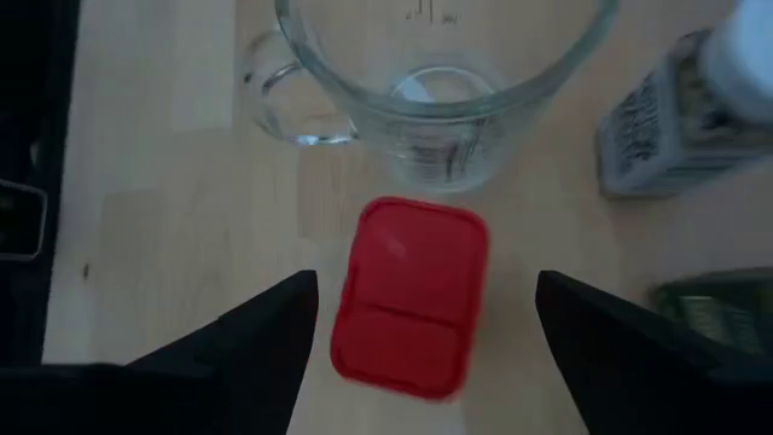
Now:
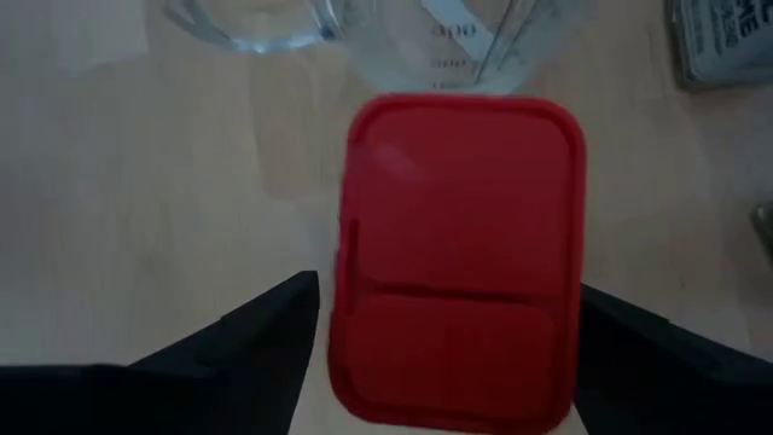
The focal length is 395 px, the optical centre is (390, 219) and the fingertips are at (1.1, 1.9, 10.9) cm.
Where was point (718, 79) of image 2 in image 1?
[622, 193]
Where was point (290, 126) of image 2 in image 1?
[322, 196]
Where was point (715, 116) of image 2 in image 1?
[624, 218]
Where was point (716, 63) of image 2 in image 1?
[619, 182]
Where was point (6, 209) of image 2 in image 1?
[115, 227]
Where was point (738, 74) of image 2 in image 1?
[636, 192]
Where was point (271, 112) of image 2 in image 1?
[311, 186]
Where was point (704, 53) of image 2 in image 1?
[612, 175]
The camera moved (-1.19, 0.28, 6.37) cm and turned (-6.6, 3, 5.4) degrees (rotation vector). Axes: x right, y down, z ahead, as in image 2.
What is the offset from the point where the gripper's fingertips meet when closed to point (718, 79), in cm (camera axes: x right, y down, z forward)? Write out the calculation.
Match in image 1: (622, 193)
Lens distortion: small
With the camera's turn undone = (622, 193) rotated by (6.6, -3, -5.4) degrees = (593, 128)
Parallax in x = 593 - 718 = -125 px
Pixels from centre = 593 - 390 = 203 px
Depth = (focal length * move right - pixels from centre * move ahead) / parallax = (395 * (-1.19) - 203 * 6.37) / (-125) = (-470.05 - 1293.11) / (-125) = -1763.16 / (-125) = 14.1 cm
Right of the camera ~ 11.9 cm
Down from the camera ~ -5.1 cm
Offset = (right, down, depth) - fingertips = (11.9, -5.1, 14.1) - (1.1, 1.9, 10.9) = (10.8, -7.0, 3.2) cm
Would the fingertips close on that exact spot? no
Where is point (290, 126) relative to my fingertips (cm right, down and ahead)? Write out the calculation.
Match in image 1: (322, 196)
Lens distortion: small
With the camera's turn undone = (322, 196) rotated by (6.6, -3, -5.4) degrees = (295, 157)
Parallax in y = 157 - 126 = 31 px
Pixels from centre = 157 - 219 = -62 px
Depth = (focal length * move down - pixels from centre * move ahead) / parallax = (395 * 0.28 - (-62) * 6.37) / 31 = (110.6 - (-394.94)) / 31 = 505.54 / 31 = 16.3 cm
Right of the camera = (x - centre x) * depth / focal length = (290 - 390) * 16.3 / 395 = -4.1 cm
Down from the camera = (y - centre y) * depth / focal length = (126 - 219) * 16.3 / 395 = -3.8 cm
Offset = (right, down, depth) - fingertips = (-4.1, -3.8, 16.3) - (1.1, 1.9, 10.9) = (-5.2, -5.7, 5.4) cm
Would the fingertips close on that exact spot? no
